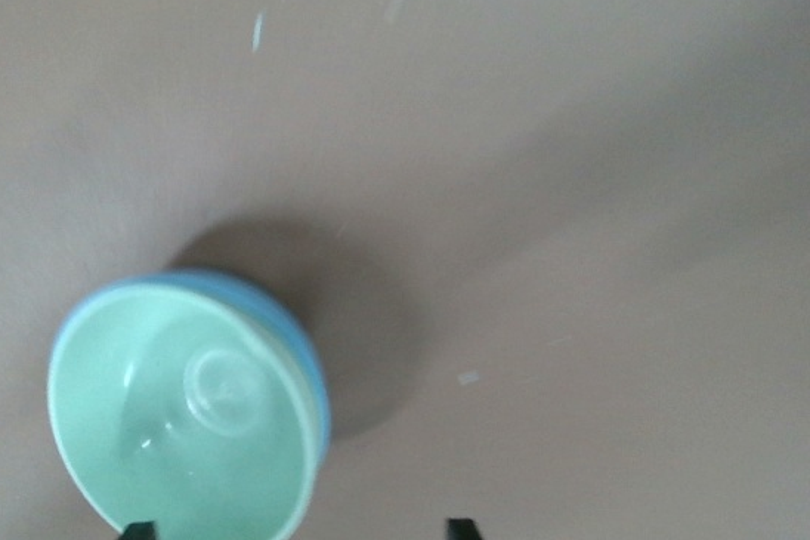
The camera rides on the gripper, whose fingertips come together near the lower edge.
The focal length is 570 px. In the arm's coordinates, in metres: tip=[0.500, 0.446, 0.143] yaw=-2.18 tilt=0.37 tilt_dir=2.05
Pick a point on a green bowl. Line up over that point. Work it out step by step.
Green bowl: pixel (182, 432)
Going straight down, the gripper lands at: (365, 326)
Offset right in the image ≈ -0.084 m
Offset up in the image ≈ -0.042 m
Image right, in the arm's axes = (cos(yaw), sin(yaw)) = (cos(-2.18), sin(-2.18)) = (-0.572, -0.820)
Image up, in the arm's axes = (-sin(yaw), cos(yaw)) = (0.820, -0.572)
Move = offset right × image right + offset up × image up = -0.084 × (-0.572, -0.820) + (-0.042) × (0.820, -0.572) = (0.014, 0.093) m
Target = tip + move = (0.500, 0.446) + (0.014, 0.093) = (0.514, 0.539) m
Distance to move = √(0.014² + 0.093²) = 0.094 m
Lined up before the move (within 0.02 m)? 0.094 ≥ 0.02, so no
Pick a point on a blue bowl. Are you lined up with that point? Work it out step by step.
Blue bowl: pixel (309, 370)
Going straight down, the gripper lands at: (365, 326)
Offset right in the image ≈ -0.020 m
Offset up in the image ≈ -0.003 m
Image right, in the arm's axes = (cos(yaw), sin(yaw)) = (cos(-2.18), sin(-2.18)) = (-0.572, -0.820)
Image up, in the arm's axes = (-sin(yaw), cos(yaw)) = (0.820, -0.572)
Move = offset right × image right + offset up × image up = -0.020 × (-0.572, -0.820) + (-0.003) × (0.820, -0.572) = (0.009, 0.018) m
Target = tip + move = (0.500, 0.446) + (0.009, 0.018) = (0.509, 0.464) m
Distance to move = √(0.009² + 0.018²) = 0.02012 m
Lined up (within 0.02 m)? 0.02012 ≥ 0.02, so no
